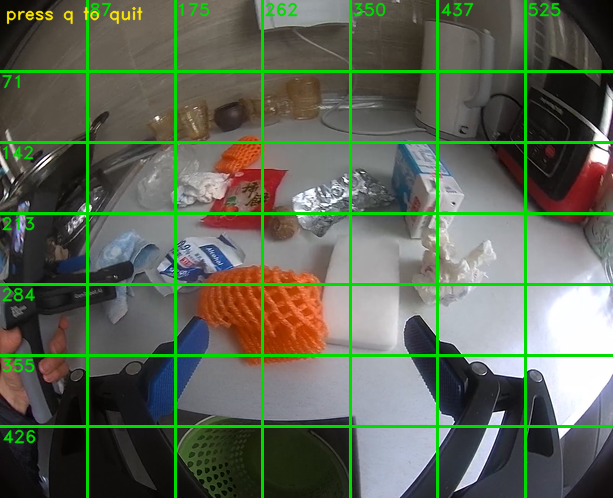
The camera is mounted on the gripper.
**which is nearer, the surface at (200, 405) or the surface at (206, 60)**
The surface at (200, 405)

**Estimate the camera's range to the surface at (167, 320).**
About 20.1 cm

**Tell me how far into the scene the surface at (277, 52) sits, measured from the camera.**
About 38.1 cm

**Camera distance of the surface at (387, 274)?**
About 18.8 cm

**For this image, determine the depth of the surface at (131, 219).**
About 31.9 cm

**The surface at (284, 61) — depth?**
About 39.9 cm

